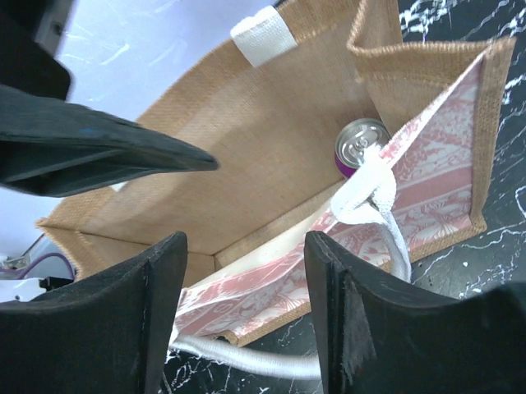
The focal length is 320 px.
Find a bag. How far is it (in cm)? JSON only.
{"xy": [271, 118], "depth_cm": 31.5}
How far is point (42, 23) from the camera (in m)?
0.141
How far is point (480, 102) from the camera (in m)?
0.172
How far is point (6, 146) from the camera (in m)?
0.118
